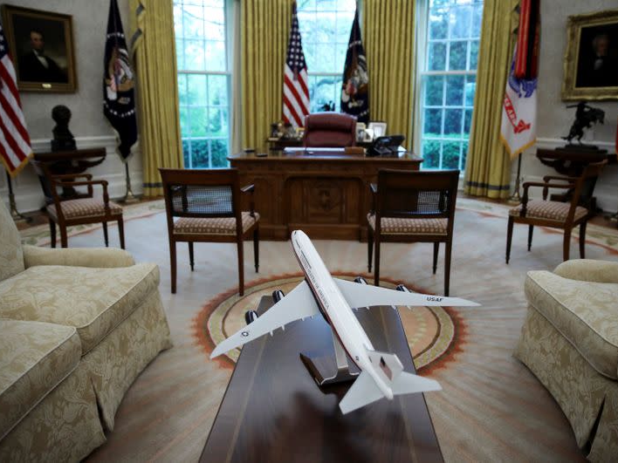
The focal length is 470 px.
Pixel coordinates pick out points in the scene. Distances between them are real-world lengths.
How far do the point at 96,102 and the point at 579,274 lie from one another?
603 cm

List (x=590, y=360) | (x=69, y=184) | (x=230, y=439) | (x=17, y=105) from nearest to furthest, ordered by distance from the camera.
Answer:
(x=230, y=439), (x=590, y=360), (x=69, y=184), (x=17, y=105)

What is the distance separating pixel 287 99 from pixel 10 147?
3602 mm

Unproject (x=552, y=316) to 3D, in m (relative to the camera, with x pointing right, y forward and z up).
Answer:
(1.05, 1.99, -0.37)

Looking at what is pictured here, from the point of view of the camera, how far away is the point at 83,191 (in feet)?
20.3

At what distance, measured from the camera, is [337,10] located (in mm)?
7212

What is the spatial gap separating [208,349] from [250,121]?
5233 millimetres

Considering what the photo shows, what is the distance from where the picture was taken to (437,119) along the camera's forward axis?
7.19 metres

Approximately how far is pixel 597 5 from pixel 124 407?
21.1 feet

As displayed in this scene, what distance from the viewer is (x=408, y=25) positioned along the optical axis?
22.1ft

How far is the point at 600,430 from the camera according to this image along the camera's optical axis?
1.64m

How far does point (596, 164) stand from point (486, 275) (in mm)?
1159

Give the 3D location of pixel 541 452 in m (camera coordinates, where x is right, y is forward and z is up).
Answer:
(0.87, 1.73, -0.82)

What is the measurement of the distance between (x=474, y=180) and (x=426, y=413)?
593 centimetres

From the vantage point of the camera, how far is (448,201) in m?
3.00

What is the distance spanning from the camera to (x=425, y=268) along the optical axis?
148 inches

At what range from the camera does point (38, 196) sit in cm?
579

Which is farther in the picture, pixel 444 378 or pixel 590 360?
pixel 444 378

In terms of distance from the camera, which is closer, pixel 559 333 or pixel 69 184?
pixel 559 333

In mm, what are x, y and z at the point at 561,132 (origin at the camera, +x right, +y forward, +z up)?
(3248, 5946, 1279)

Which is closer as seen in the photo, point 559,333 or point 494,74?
point 559,333

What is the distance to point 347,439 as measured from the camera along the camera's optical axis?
128 centimetres

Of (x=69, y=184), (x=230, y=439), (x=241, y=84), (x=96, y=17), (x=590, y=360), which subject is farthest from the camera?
(x=241, y=84)
